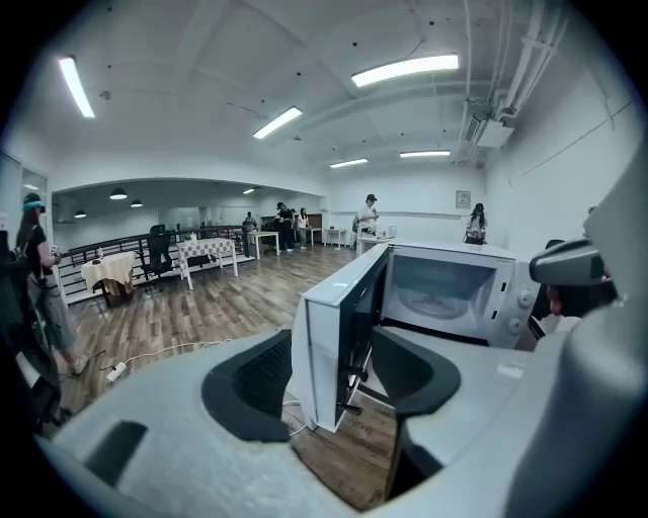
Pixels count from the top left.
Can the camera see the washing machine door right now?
no
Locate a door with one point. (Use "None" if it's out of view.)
(339,324)
